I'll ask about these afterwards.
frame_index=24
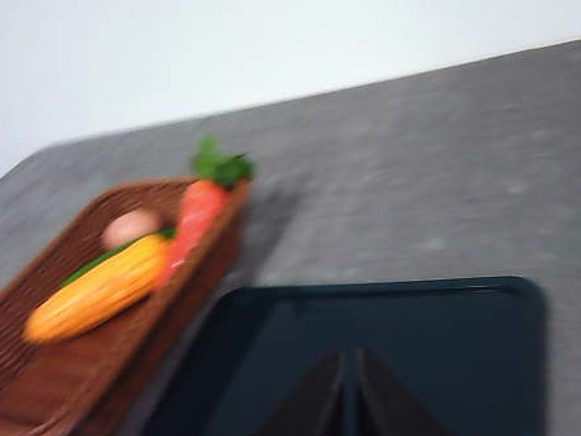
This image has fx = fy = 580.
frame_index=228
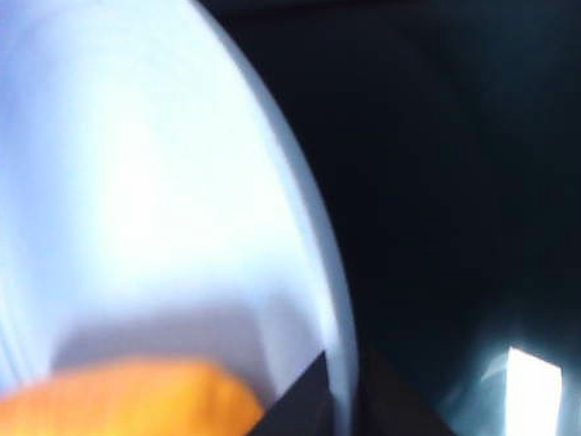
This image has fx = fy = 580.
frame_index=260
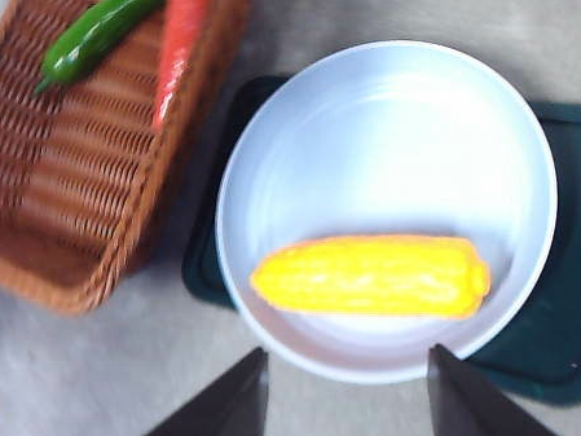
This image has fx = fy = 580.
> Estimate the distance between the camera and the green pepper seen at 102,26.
roughly 44.0 centimeters
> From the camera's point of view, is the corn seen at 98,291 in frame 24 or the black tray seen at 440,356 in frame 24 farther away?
the corn
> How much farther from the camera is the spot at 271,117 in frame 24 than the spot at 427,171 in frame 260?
46.1 centimeters
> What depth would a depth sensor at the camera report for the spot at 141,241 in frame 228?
roughly 18.0 centimeters
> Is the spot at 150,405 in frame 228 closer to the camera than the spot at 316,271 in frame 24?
yes
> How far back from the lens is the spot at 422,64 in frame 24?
roughly 71.6 centimeters
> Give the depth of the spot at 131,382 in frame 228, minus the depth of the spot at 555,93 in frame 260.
-16.9 centimeters
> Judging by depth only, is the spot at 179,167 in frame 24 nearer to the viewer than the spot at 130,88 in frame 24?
yes
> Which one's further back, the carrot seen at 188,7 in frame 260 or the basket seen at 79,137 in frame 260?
the basket
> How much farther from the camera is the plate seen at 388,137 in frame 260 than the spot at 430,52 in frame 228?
23.3 centimeters
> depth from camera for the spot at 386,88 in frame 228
roughly 13.4 centimeters
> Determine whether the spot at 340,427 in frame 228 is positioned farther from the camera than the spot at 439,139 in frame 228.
no
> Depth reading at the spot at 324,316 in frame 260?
roughly 34.6 centimeters
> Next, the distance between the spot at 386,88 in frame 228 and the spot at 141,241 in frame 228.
roughly 8.9 centimeters
